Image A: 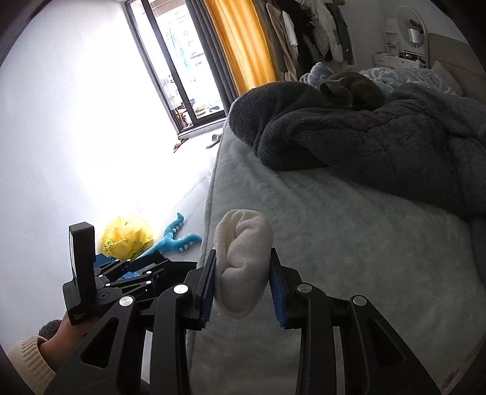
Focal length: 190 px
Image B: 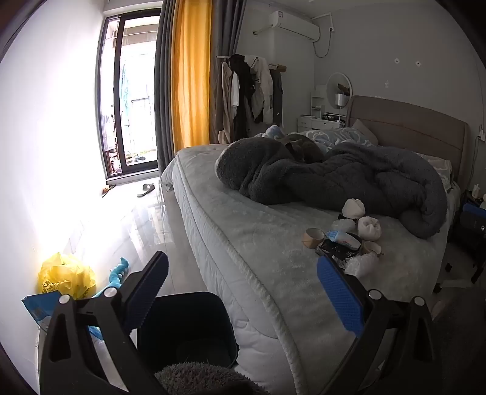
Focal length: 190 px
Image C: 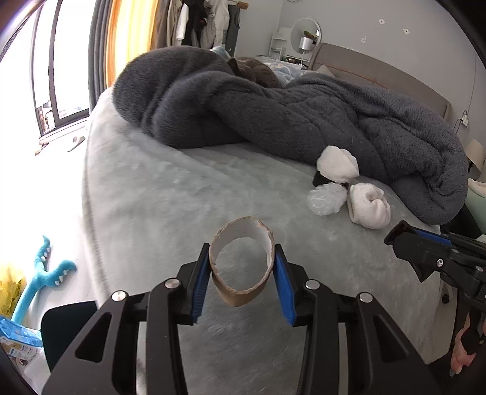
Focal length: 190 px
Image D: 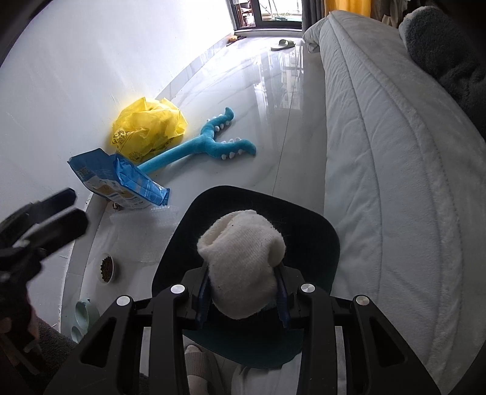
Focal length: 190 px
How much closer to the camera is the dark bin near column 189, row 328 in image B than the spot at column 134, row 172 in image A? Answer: 83.8 centimeters.
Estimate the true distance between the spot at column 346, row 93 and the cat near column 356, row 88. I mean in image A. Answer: 6.8 centimeters.
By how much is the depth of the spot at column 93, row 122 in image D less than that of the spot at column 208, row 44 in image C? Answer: 84.6 centimeters.
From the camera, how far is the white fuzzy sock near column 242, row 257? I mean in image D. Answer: 8.4 centimeters.
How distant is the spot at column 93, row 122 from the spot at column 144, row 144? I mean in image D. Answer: 27.0 centimeters.
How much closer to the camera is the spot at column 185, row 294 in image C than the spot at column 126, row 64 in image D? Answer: 47.8 centimeters.
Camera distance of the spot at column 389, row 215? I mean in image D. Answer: 11.4 centimeters.
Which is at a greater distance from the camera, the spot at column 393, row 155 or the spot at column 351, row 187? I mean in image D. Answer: The spot at column 351, row 187.
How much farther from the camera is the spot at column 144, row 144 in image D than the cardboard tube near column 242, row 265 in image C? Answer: 50.5 centimeters.
